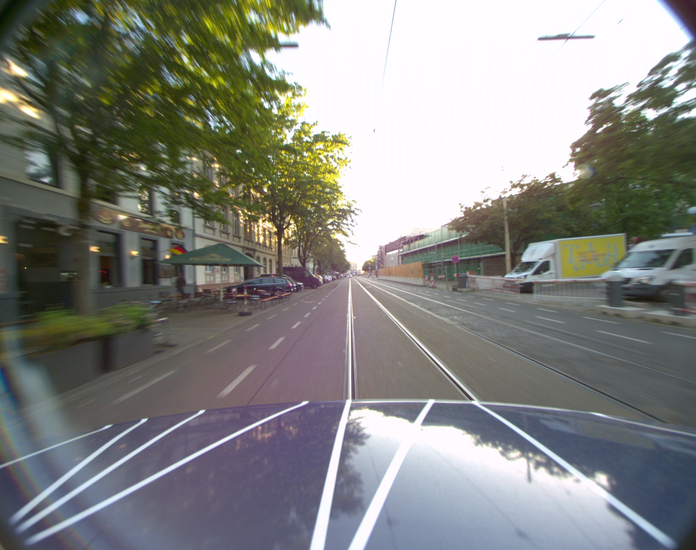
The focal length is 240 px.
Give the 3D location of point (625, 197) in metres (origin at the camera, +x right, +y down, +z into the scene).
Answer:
(22.14, -6.39, 19.59)

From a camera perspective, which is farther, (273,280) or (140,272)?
(273,280)

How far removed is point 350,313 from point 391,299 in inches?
209

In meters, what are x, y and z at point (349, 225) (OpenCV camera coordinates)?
(-0.03, -5.99, 28.26)

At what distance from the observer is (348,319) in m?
8.95

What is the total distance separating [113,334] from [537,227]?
1080 inches

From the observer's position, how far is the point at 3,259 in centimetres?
751

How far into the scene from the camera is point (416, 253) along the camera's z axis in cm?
5240

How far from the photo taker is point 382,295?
1812 cm

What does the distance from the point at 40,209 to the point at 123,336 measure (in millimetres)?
8487

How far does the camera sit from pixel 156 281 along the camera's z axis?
44.1 ft

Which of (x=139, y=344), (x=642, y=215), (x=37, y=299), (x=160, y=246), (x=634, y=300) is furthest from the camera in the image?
(x=642, y=215)

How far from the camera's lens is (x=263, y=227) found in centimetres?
2995

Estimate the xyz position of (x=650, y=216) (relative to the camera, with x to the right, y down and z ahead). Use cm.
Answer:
(2313, -472, 1877)

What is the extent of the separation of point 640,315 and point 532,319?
297 cm

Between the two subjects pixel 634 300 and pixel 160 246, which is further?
pixel 160 246

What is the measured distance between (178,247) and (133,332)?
42.7 feet

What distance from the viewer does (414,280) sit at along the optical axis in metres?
33.4

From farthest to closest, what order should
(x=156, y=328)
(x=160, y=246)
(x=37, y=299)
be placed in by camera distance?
(x=160, y=246) > (x=37, y=299) > (x=156, y=328)

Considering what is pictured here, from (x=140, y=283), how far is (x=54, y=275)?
9.54 ft

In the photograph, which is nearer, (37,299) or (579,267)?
(37,299)

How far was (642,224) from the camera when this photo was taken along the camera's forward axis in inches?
760

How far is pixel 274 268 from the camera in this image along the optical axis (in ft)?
111
